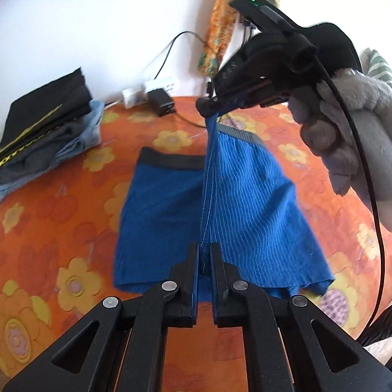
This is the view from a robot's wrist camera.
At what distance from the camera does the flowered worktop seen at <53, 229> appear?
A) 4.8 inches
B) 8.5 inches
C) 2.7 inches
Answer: B
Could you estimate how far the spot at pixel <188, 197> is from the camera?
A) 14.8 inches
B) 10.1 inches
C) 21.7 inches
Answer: B
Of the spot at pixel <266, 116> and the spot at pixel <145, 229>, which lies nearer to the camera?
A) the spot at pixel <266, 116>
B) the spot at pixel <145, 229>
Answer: B
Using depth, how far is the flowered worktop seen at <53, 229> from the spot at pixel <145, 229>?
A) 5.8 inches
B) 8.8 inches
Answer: A
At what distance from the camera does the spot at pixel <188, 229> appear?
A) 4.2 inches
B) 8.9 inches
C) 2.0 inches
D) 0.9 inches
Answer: B
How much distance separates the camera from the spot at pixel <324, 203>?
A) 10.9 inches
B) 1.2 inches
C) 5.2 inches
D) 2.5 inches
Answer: A
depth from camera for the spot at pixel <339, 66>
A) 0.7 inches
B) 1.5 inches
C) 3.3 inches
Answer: C
